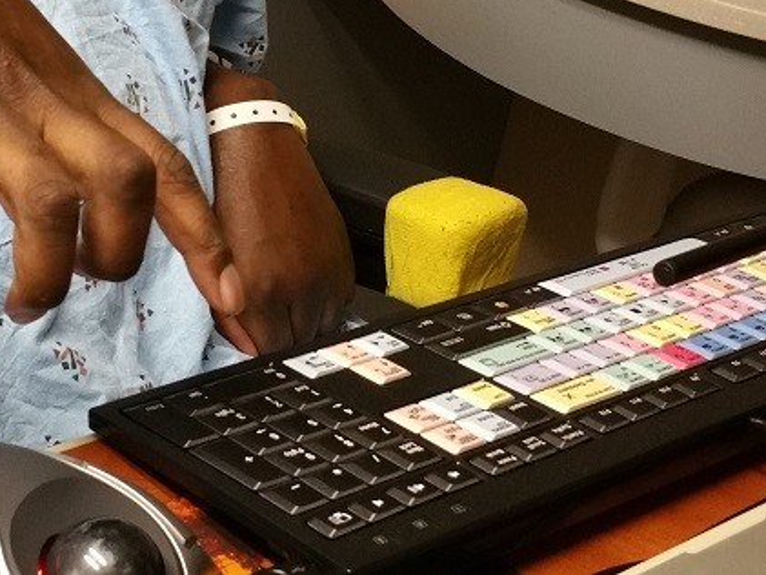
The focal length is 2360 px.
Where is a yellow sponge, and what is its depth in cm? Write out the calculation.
Position in the image: (450, 239)
Edge pixels: (386, 264), (524, 208)
Apparent size = √((524 - 386)² + (264 - 208)²) = 149 px
Actual size ≈ 7.1 cm
Distance = focal length · actual size / apparent size = 2360 · 7.1 / 149 = 112.5 cm
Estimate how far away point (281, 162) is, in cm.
119.7
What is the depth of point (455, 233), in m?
1.100
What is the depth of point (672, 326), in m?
0.915
